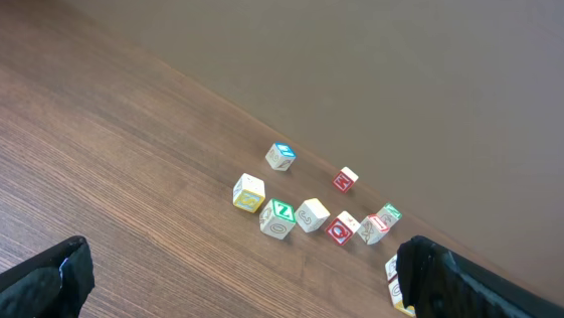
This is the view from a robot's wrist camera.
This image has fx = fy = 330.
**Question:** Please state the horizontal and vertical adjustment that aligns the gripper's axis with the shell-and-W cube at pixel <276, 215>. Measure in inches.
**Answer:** In the gripper's own frame, pointing the fingers straight at the shell-and-W cube at pixel <276, 215> calls for a shift of 1.1 in to the right and 6.7 in down.

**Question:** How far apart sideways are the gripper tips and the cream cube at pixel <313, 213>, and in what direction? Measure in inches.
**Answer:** It's 3.0 in to the right.

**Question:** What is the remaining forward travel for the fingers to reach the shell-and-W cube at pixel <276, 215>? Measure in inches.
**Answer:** The shell-and-W cube at pixel <276, 215>: 8.8 in.

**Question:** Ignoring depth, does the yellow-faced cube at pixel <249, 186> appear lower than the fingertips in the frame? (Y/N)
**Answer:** N.

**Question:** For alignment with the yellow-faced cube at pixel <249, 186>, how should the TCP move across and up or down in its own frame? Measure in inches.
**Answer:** Shift 0.1 in to the left and 6.0 in down.

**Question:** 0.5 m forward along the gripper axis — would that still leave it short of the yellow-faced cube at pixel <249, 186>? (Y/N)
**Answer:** N

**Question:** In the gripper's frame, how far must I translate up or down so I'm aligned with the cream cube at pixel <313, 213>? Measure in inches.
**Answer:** The TCP, moving up or down in the gripper's own frame to center on the cream cube at pixel <313, 213>, needs to go 7.8 in down.

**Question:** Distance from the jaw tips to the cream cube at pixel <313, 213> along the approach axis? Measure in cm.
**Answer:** 26.1 cm.

